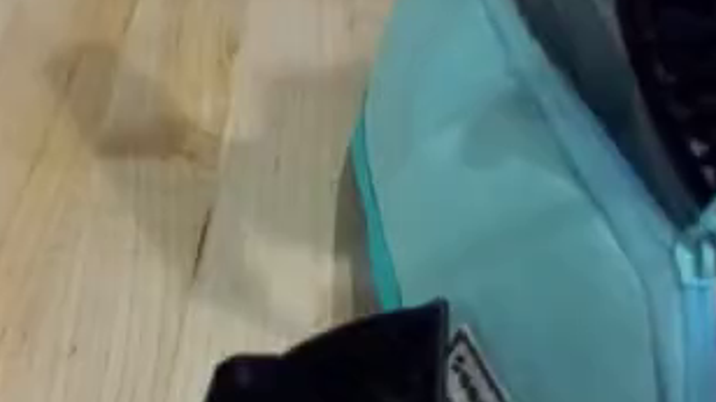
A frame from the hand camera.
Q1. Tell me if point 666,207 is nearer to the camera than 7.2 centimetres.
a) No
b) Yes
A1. a

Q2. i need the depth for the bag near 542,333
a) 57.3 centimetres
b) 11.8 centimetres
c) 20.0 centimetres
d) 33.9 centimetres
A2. c

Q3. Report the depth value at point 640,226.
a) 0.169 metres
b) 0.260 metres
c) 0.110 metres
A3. a

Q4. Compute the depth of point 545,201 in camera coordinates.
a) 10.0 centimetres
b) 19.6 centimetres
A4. b

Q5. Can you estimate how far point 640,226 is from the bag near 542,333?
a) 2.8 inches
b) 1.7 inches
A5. b

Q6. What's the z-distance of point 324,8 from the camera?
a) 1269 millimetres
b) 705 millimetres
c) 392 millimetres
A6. c

